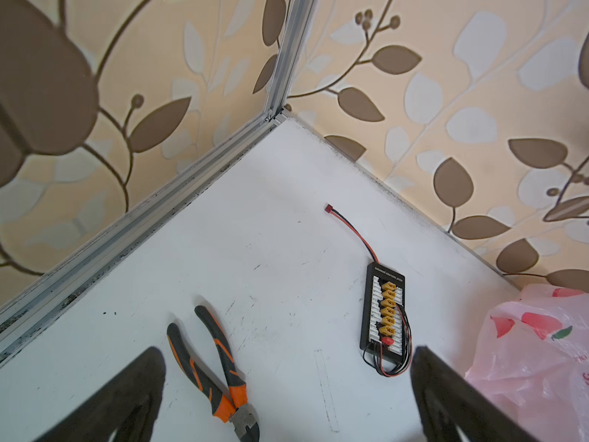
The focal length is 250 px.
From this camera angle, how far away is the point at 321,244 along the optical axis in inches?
17.46

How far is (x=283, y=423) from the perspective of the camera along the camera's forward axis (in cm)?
30.0

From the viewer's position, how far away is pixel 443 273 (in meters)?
0.516

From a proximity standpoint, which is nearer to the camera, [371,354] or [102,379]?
[102,379]

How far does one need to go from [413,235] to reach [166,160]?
1.644 feet

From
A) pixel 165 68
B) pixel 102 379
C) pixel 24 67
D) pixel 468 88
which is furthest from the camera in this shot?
pixel 468 88

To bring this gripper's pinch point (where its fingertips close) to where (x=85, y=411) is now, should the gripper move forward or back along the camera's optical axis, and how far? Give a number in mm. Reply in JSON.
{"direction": "back", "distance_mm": 32}

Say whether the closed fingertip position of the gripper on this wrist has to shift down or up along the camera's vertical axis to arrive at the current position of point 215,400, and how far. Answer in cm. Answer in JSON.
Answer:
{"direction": "down", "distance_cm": 13.7}

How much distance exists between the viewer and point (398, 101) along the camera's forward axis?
1.633 feet

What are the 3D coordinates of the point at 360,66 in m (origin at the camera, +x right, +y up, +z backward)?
(0.130, 0.287, -0.493)

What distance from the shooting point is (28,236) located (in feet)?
0.870

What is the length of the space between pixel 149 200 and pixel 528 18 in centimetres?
63.3

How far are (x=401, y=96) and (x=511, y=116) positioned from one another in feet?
0.601

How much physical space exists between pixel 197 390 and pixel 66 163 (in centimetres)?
27.6

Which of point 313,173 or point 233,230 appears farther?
point 313,173

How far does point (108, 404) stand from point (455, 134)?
589 mm

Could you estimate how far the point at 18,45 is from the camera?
0.572ft

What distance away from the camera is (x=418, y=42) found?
16.82 inches

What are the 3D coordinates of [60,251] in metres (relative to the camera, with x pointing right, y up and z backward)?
(-0.309, -0.037, -0.319)

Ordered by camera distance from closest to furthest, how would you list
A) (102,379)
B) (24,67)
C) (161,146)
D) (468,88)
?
(24,67) → (102,379) → (161,146) → (468,88)

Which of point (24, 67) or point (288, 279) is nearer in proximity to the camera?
point (24, 67)

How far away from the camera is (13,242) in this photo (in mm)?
256

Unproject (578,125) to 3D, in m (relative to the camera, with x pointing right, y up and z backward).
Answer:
(0.448, 0.141, -0.399)

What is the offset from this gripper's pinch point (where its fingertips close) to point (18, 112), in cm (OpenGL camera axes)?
(-22.3, 13.3, -10.2)

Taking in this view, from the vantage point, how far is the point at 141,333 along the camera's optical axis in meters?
0.292

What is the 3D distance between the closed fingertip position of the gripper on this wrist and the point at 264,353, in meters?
0.264

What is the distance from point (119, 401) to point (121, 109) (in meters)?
0.303
